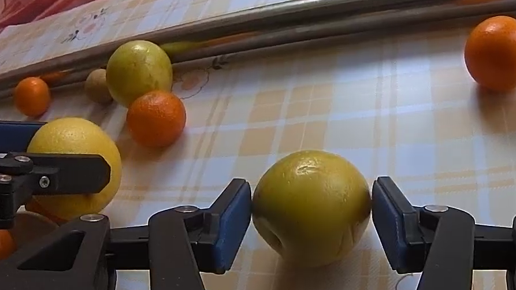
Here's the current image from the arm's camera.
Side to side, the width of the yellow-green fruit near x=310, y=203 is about 39 millimeters.
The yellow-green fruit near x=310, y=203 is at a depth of 130 millimeters.
